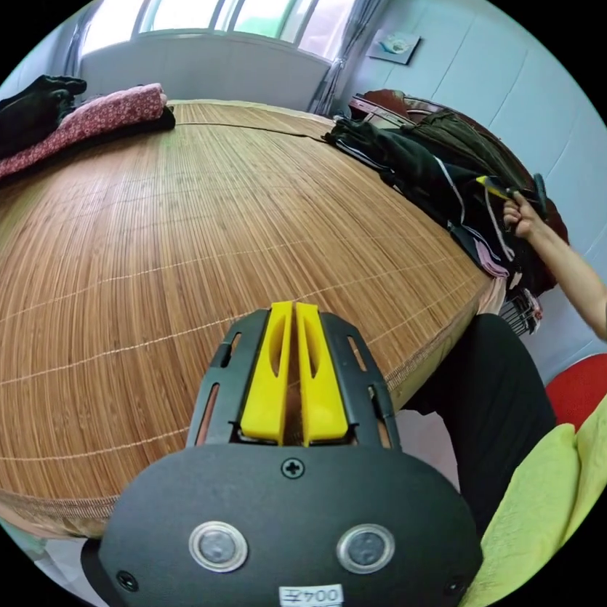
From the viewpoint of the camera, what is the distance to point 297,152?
0.49m

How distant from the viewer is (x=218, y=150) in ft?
1.20

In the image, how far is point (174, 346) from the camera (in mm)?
141

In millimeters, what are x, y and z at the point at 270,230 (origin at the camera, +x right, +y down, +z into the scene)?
(-43, -96, 254)

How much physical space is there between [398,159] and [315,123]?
0.71m

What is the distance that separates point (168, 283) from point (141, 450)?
0.14 m

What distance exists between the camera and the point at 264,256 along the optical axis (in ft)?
0.74

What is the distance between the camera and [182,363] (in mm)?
137

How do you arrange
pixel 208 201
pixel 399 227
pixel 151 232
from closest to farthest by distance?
pixel 151 232
pixel 208 201
pixel 399 227

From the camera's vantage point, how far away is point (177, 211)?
221 mm

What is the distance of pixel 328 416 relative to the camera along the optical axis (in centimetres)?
6.5

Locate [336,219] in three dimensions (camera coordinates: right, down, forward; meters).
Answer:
(0.057, -0.141, 0.327)

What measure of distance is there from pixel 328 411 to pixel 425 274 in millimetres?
355

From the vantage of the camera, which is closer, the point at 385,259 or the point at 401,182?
the point at 385,259

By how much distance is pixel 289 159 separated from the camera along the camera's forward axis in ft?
1.42

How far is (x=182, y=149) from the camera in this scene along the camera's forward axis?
0.33 meters

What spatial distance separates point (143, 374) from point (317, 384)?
13.5 cm

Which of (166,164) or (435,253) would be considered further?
(435,253)

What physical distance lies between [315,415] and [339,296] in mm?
174

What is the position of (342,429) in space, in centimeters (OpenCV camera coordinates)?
(1.4, 4.3, 6.1)

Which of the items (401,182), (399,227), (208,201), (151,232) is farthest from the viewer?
(401,182)

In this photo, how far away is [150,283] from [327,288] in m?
0.18

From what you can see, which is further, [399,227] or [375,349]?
[399,227]
